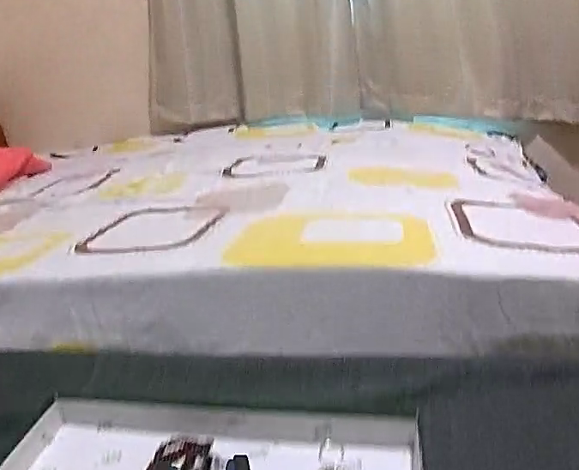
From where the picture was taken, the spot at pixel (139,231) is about 81.1 cm away.
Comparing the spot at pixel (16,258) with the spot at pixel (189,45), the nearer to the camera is the spot at pixel (16,258).
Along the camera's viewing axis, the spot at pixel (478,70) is 170.1 cm out.
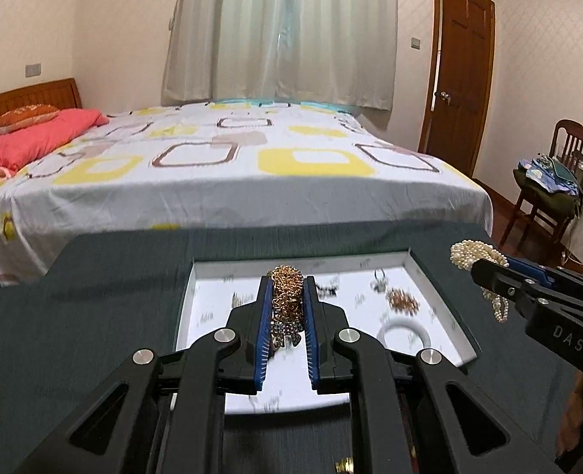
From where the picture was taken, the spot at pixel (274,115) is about 119.5 cm away.
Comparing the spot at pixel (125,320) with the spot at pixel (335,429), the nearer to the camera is the spot at pixel (335,429).
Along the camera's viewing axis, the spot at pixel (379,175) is 53.7 cm out.
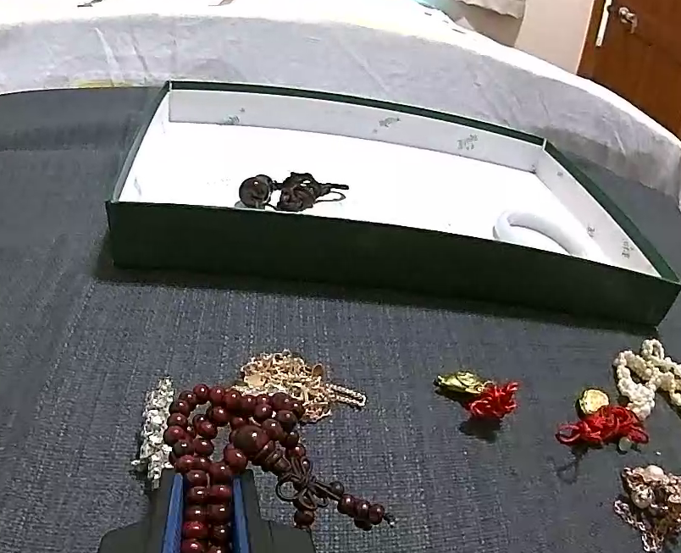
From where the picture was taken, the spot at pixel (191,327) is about 20.4 cm away.
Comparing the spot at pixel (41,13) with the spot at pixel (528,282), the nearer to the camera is the spot at pixel (528,282).
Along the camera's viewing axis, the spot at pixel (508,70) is 58.7 cm out.
